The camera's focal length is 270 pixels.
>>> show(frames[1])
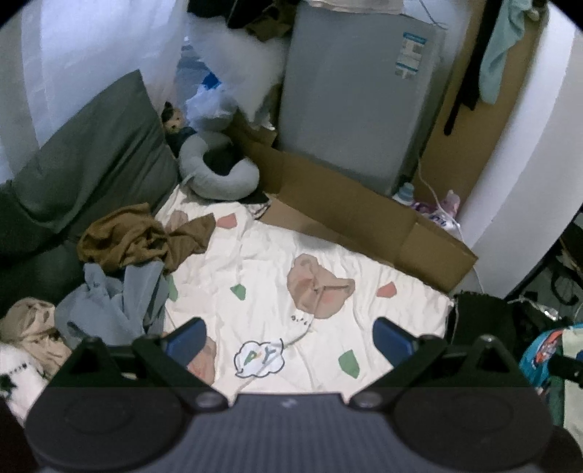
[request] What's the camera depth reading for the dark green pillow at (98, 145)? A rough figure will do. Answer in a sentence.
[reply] Its depth is about 507 mm.
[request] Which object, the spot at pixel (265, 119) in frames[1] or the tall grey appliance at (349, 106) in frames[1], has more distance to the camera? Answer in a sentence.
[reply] My answer is the spot at pixel (265, 119) in frames[1].
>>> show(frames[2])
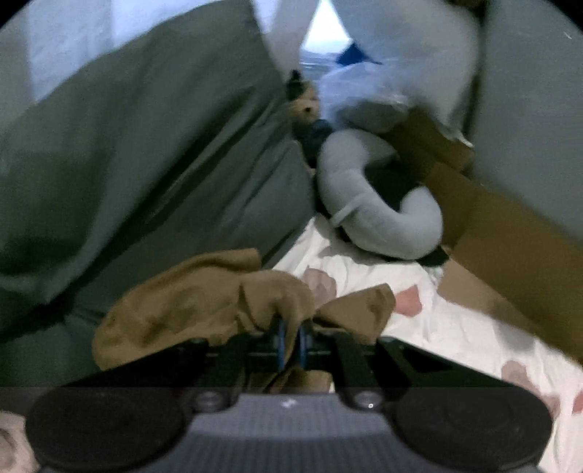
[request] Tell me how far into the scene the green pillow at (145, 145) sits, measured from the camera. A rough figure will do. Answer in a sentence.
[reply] It's about 220 mm away.
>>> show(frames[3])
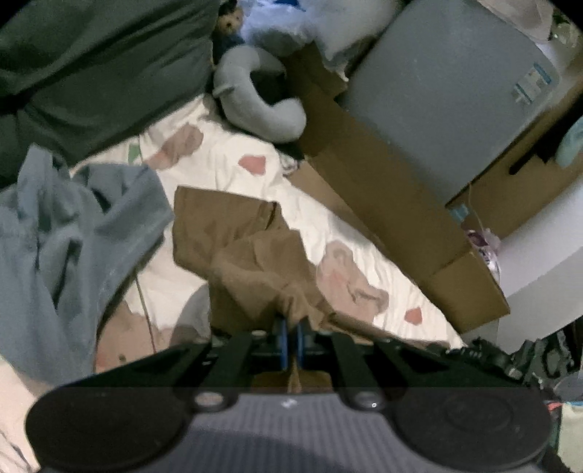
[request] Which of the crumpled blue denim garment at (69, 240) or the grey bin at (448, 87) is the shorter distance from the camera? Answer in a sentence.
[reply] I'd say the crumpled blue denim garment.
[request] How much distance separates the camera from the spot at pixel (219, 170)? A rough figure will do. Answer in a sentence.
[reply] That's 509 mm.
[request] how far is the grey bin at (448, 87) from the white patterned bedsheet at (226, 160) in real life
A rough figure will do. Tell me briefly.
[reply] Roughly 523 mm in a straight line.
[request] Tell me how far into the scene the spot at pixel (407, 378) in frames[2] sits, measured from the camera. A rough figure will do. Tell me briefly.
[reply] Estimated at 67 mm.
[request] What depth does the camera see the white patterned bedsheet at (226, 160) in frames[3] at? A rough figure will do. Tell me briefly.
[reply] 516 mm or so.
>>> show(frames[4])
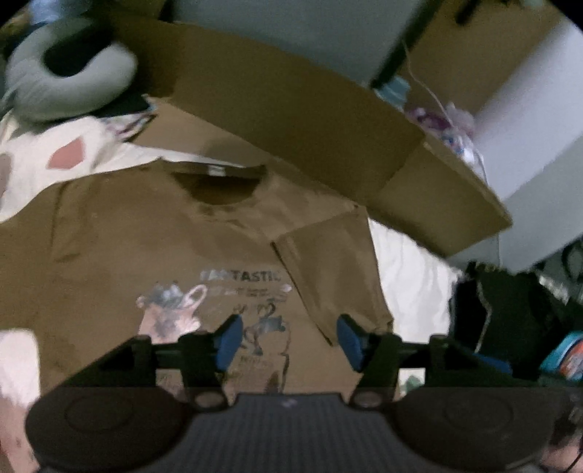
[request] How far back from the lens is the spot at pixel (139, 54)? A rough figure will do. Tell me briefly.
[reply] Around 373 mm.
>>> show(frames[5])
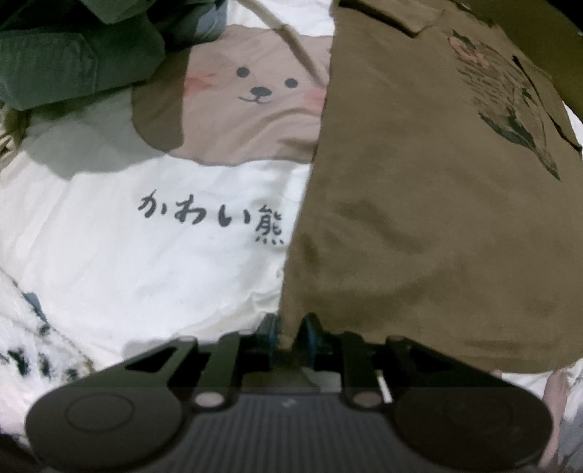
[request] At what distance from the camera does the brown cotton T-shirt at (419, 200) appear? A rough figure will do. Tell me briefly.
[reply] 173 mm from the camera.
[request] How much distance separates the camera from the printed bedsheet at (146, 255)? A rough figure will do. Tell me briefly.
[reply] About 138 mm.
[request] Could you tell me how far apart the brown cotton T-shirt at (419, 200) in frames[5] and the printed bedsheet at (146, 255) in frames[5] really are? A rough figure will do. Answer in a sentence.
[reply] I'd say 180 mm.
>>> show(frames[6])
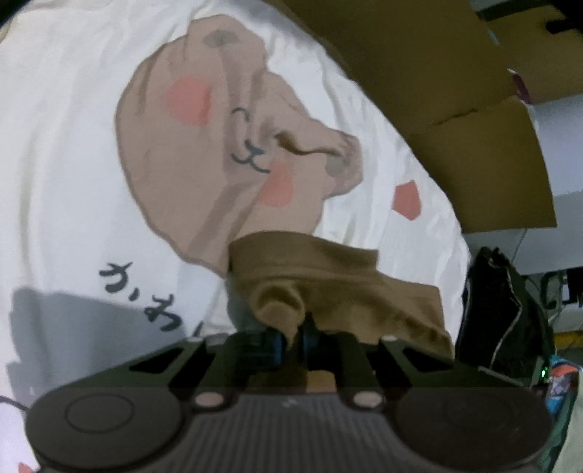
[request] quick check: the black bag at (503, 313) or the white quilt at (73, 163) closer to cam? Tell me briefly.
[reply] The white quilt, it seems.
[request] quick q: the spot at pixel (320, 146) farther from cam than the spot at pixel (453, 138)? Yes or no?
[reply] No
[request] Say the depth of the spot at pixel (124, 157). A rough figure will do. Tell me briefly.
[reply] Maybe 108 mm.
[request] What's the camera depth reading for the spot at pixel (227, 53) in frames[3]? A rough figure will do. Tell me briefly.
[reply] 485 mm, roughly.
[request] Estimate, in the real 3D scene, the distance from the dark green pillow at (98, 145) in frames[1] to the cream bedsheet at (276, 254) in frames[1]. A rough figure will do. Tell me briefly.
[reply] Around 568 mm.
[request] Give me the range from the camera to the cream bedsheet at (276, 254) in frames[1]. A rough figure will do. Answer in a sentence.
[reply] The camera is 750 mm from the cream bedsheet at (276, 254) in frames[1].
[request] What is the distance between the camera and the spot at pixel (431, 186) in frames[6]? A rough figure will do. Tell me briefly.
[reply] Estimated at 343 mm.
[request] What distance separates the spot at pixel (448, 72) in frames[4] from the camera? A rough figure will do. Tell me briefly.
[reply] 456 mm, roughly.
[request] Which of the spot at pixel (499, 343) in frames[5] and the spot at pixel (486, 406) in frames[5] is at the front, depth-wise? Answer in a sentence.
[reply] I'd say the spot at pixel (486, 406) in frames[5].
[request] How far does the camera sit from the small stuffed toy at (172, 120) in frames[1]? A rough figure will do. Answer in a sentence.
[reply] The depth is 693 mm.
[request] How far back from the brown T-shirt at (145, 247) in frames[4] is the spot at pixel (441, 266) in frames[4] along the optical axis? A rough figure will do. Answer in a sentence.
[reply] The spot at pixel (441, 266) in frames[4] is farther by 193 mm.
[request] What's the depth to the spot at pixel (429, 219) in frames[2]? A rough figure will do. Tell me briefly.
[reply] About 411 mm from the camera.
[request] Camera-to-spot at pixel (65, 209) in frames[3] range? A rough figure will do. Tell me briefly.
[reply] Around 235 mm.
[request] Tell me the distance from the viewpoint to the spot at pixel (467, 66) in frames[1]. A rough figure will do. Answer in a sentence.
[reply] That's 467 mm.
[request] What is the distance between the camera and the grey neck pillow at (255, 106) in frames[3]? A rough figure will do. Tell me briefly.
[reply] About 508 mm.
